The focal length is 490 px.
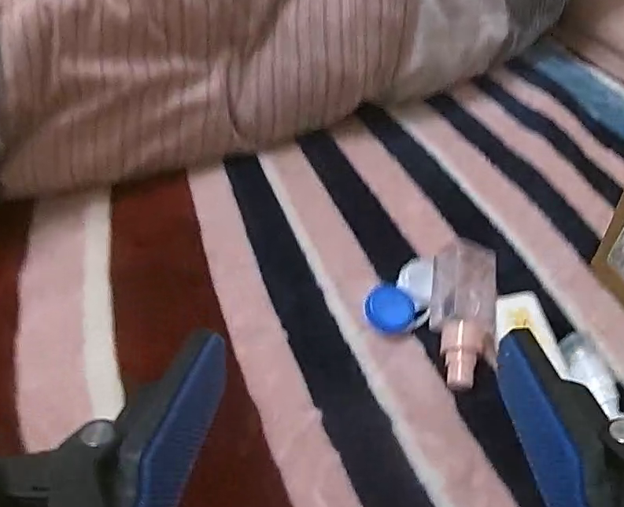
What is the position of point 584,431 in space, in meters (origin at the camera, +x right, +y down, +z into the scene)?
(0.049, 0.034, 0.074)

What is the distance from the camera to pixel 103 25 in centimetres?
31.3

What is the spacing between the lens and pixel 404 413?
0.832ft

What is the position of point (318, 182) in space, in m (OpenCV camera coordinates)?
(0.005, -0.057, 0.389)

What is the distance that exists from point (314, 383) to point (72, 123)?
268 mm

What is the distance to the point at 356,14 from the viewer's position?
363 mm

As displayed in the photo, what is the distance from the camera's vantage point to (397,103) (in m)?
0.452

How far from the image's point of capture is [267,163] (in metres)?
0.414

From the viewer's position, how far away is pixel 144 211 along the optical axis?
14.89 inches

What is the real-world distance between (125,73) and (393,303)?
26.2 cm

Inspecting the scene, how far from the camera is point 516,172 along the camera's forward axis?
37.3cm

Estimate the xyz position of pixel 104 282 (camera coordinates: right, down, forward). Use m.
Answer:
(-0.151, 0.023, 0.327)

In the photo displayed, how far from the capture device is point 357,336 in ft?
0.948

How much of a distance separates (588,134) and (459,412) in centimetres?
31.7

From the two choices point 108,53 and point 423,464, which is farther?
point 108,53

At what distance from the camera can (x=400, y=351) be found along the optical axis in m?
0.279

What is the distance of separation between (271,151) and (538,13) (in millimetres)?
340

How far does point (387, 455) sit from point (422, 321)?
0.289ft

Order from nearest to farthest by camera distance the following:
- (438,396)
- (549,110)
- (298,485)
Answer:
(298,485) < (438,396) < (549,110)

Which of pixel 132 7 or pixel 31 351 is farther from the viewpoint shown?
pixel 132 7

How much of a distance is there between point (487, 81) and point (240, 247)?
13.07 inches

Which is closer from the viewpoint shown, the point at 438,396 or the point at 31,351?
the point at 438,396

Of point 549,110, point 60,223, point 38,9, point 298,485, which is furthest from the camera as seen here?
point 549,110
